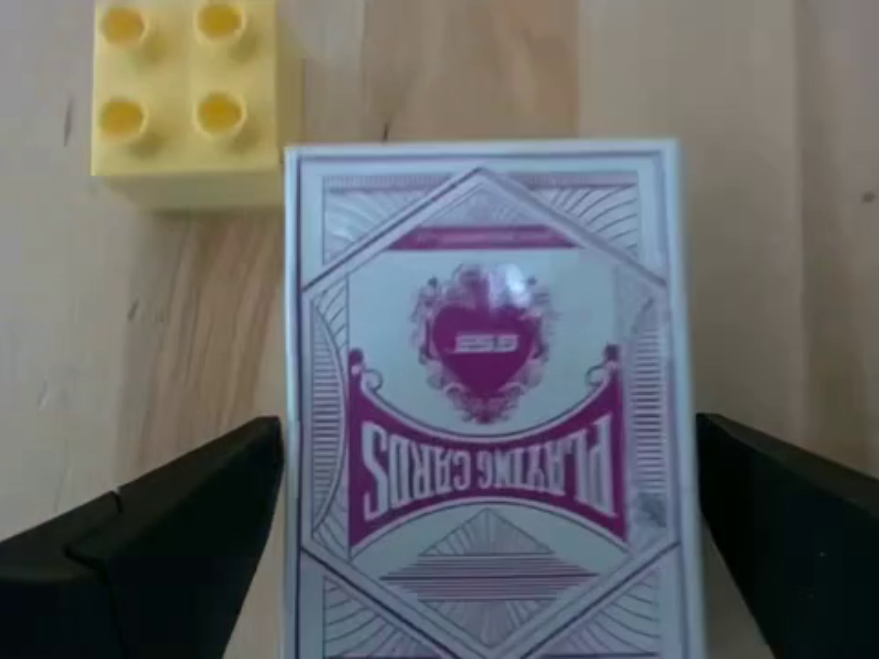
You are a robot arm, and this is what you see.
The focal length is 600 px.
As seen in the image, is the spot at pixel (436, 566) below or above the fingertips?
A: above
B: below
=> B
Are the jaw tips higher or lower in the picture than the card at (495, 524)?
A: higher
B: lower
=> A
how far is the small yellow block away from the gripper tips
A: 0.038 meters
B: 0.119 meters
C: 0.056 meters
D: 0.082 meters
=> D
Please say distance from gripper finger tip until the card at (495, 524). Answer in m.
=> 0.022 meters
